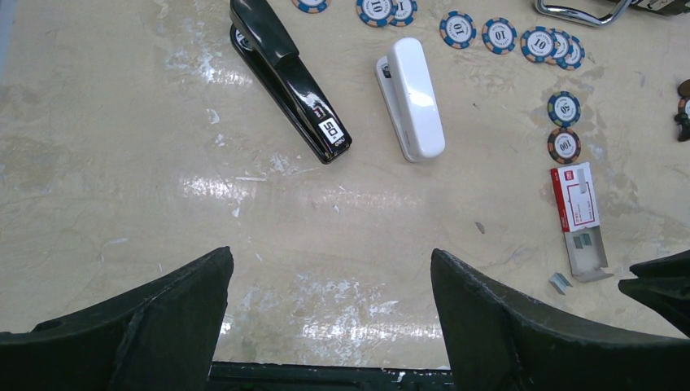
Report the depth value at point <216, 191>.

roughly 30.8 cm

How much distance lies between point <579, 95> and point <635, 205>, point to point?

roughly 14.0 cm

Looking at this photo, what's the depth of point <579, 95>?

roughly 38.6 cm

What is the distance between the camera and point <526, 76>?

roughly 37.4 cm

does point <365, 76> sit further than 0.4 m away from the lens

no

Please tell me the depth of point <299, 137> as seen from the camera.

roughly 32.4 cm

